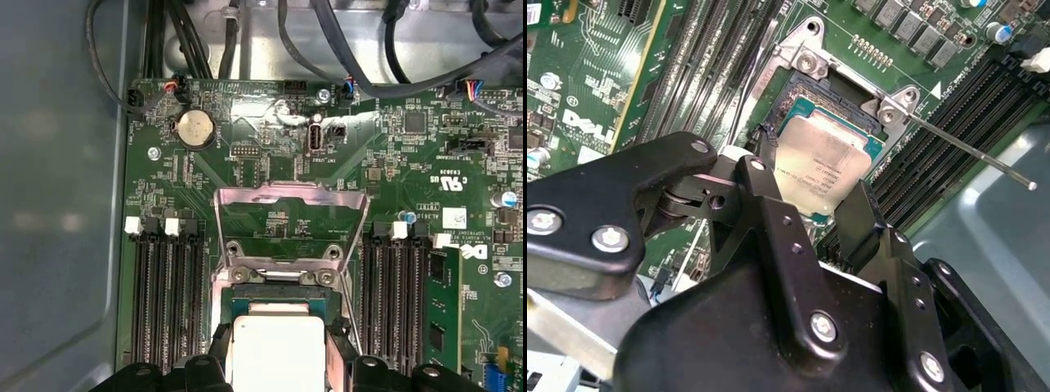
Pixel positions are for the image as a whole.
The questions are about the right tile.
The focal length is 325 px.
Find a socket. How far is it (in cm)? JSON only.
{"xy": [790, 95], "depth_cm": 15.3}
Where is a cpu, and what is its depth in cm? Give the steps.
Pixel: (825, 159)
Endpoints: (776, 138), (854, 184)
Apparent span = sqrt((854 - 776)**2 + (184 - 138)**2) = 91 px
Real span ~ 4.3 cm
Depth = focal length * real span / apparent span = 325 * 4.3 / 91 = 15.4 cm
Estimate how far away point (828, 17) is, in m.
0.137
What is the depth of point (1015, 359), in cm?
8.8
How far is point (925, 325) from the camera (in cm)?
8.1
